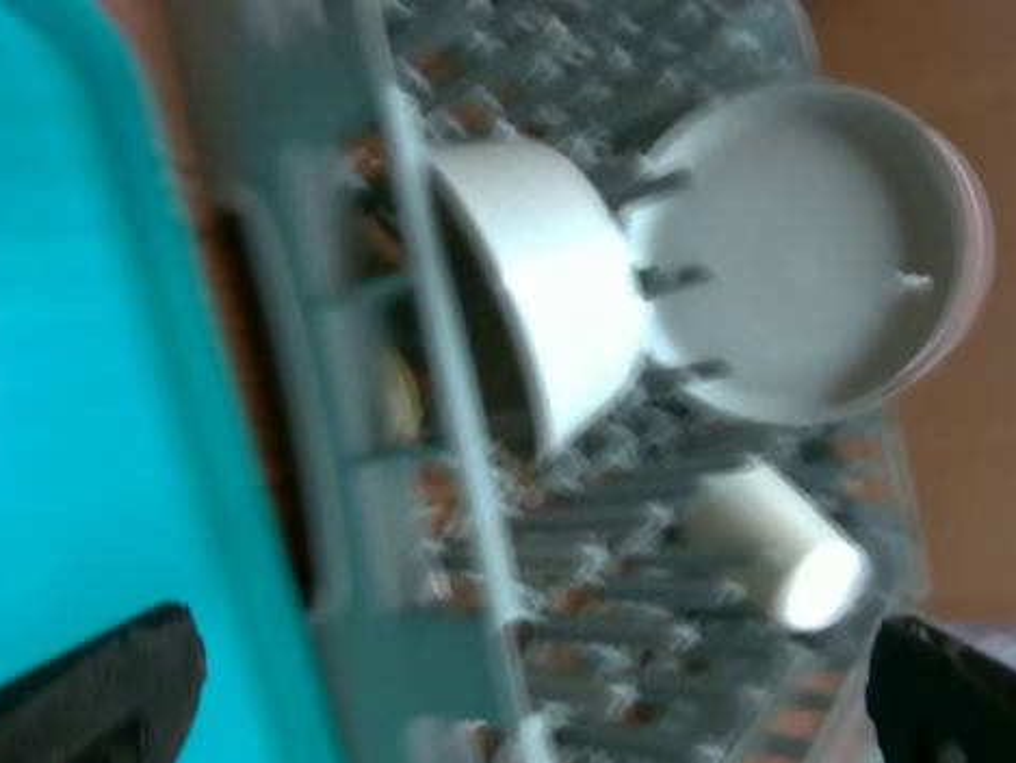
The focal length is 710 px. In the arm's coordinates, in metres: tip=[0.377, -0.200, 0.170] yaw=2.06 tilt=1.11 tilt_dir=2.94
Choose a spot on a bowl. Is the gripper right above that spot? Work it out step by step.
Bowl: at (536, 285)
Spot straight below the gripper: (40, 620)
Offset right in the image ≈ 0.064 m
Offset up in the image ≈ 0.093 m
Image right, in the arm's axes = (cos(yaw), sin(yaw)) = (cos(2.06), sin(2.06)) = (-0.470, 0.883)
Image up, in the arm's axes = (-sin(yaw), cos(yaw)) = (-0.883, -0.470)
Move = offset right · image right + offset up · image up = 0.064 · (-0.470, 0.883) + 0.093 · (-0.883, -0.470) = (-0.112, 0.013) m
Target = tip + move = (0.377, -0.200) + (-0.112, 0.013) = (0.265, -0.187) m
Distance to move = √((-0.112)² + 0.013²) = 0.113 m
Lined up (within 0.02 m)? 0.113 ≥ 0.02, so no
